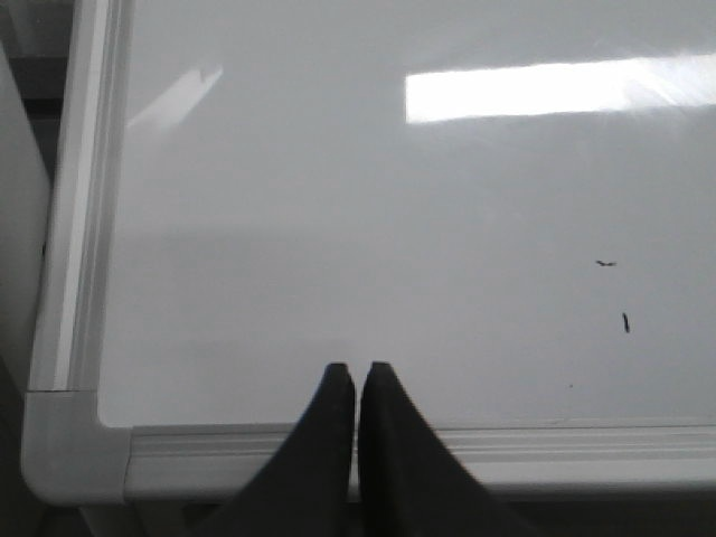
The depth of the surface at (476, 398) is 17.3 cm.
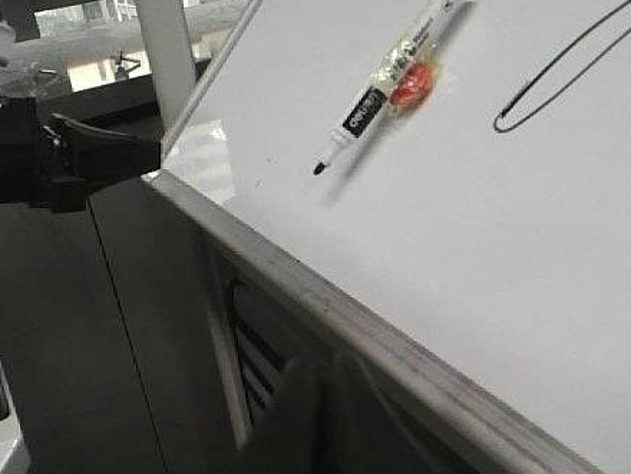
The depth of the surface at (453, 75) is 38.3 cm.
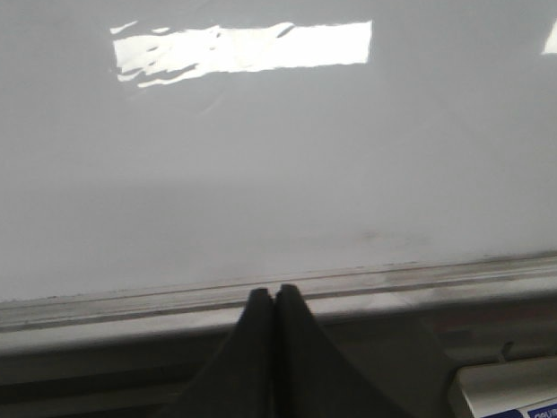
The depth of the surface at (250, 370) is 7.6 cm.
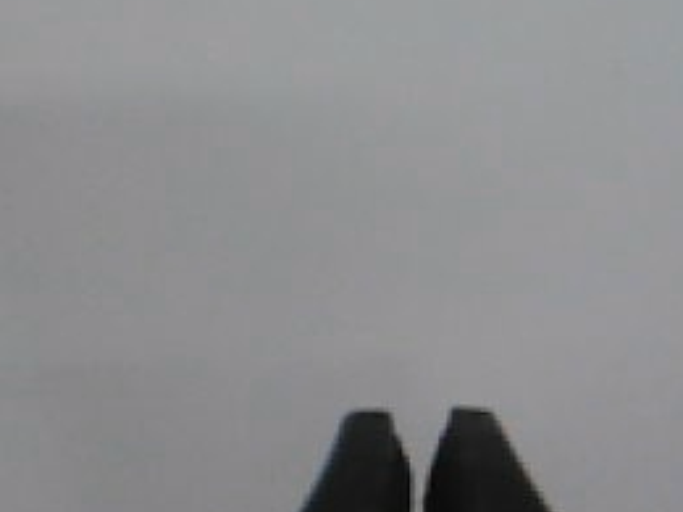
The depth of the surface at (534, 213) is 18.0 cm.
